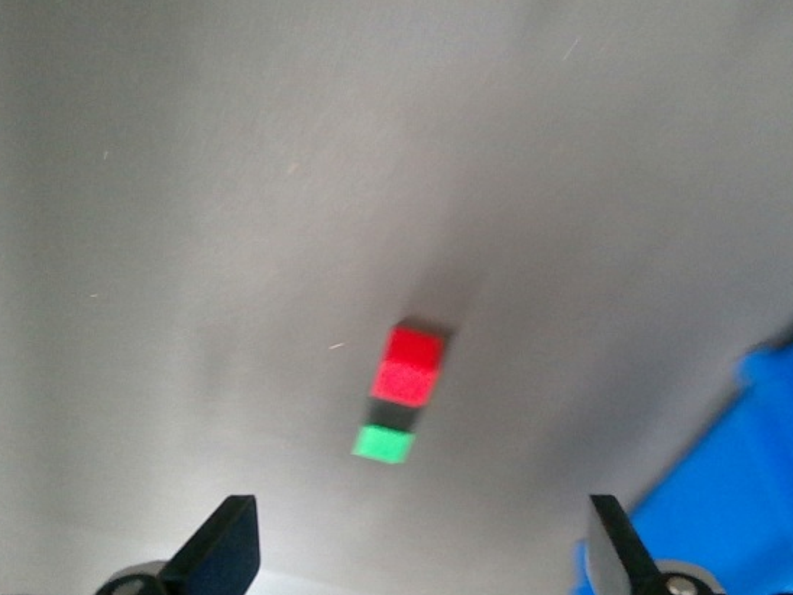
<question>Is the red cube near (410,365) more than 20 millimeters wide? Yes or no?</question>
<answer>Yes</answer>
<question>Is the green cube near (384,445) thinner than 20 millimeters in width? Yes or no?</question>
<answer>No</answer>
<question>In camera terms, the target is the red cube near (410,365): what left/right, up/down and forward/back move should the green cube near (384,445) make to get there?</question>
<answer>22 millimeters right, 61 millimeters up, 45 millimeters back</answer>
